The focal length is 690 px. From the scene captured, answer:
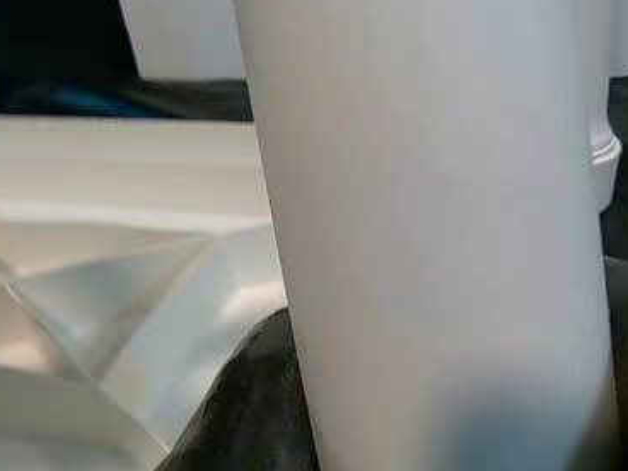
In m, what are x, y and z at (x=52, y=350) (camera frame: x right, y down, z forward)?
(-0.105, 0.047, 0.295)

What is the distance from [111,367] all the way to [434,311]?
0.235 metres

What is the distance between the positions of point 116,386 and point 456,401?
0.225 metres

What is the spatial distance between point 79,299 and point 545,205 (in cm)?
29.2

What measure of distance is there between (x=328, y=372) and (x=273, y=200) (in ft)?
0.056

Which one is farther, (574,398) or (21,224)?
(21,224)

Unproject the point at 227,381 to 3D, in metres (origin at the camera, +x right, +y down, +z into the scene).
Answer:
(-0.008, 0.014, 0.069)

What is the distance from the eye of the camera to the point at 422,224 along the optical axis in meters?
0.059

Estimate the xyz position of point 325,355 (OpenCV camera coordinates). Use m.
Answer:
(0.001, 0.011, 0.065)

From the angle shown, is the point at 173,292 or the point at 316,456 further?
the point at 173,292

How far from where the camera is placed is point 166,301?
321 millimetres

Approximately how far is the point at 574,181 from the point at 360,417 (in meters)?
0.029

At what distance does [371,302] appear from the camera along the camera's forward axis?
6.1cm

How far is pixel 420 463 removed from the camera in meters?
0.061

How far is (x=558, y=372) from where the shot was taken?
0.199ft

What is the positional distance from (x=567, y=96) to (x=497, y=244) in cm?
1.5

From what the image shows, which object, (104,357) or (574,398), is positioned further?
(104,357)

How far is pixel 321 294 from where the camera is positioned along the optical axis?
2.50 inches

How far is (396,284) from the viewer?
60 mm

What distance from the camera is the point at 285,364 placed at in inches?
2.76

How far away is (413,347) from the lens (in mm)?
60
